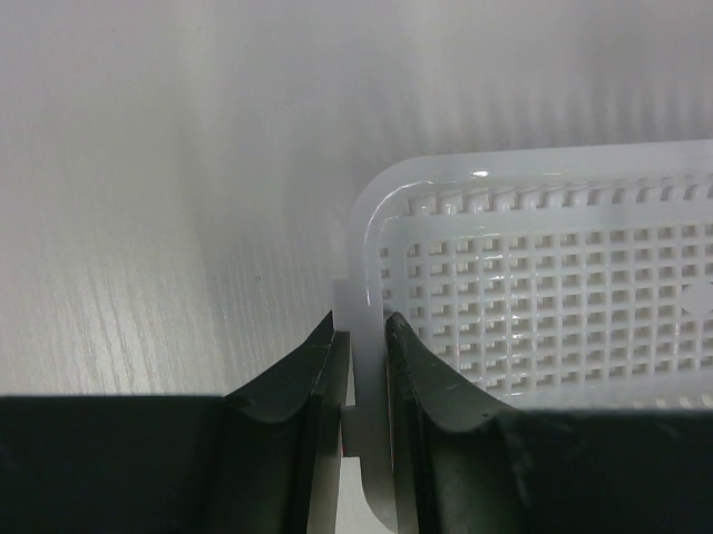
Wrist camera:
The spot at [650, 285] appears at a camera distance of 163 mm.
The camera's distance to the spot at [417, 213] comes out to 146 mm.
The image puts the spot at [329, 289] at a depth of 152 mm.
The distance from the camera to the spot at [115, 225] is 143 mm.
